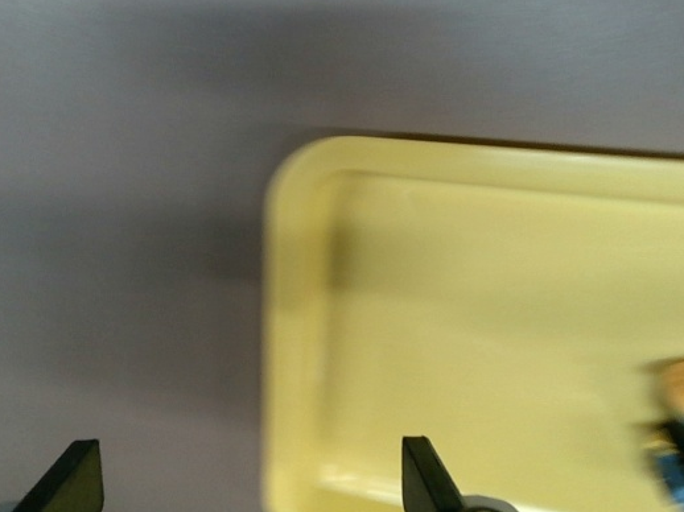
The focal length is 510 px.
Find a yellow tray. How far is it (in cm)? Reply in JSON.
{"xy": [481, 298], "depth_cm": 25.9}
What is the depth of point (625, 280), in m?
0.238
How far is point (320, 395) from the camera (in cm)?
30.7
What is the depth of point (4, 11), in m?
0.254
